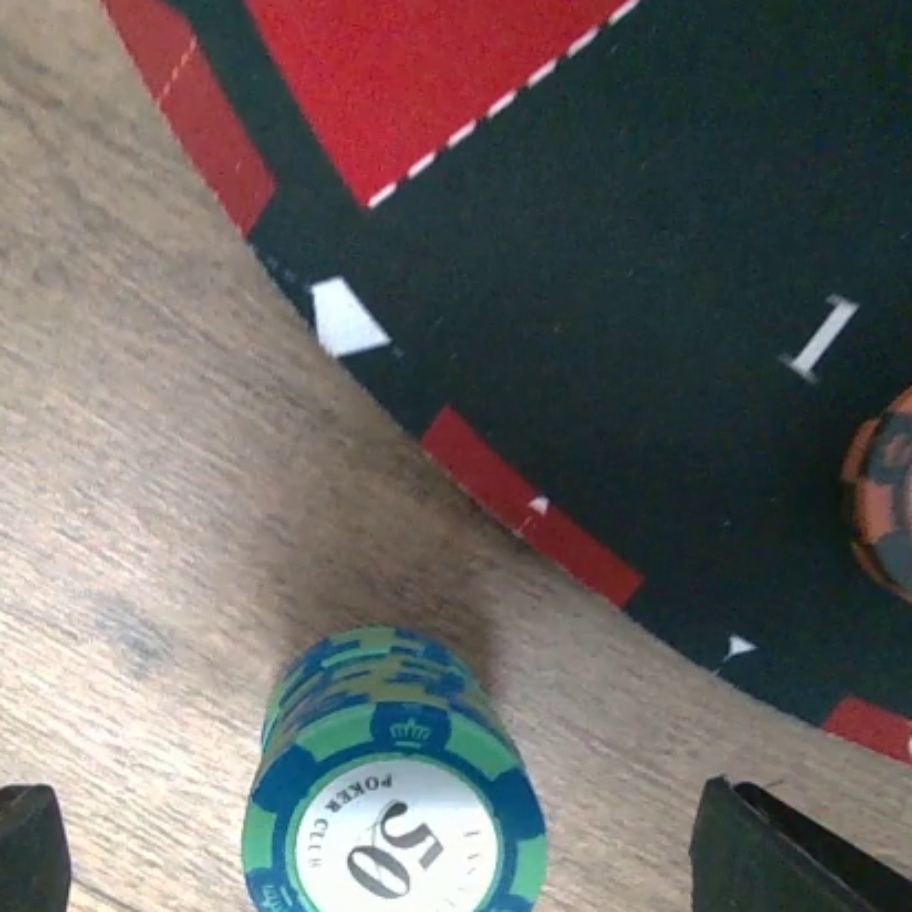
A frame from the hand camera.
Along where the gripper points, the separation between its tips and the blue-and-green round chip is 1.1 cm.
The side offset from the fingertips to the blue-and-green round chip works out to 0.2 cm to the right.
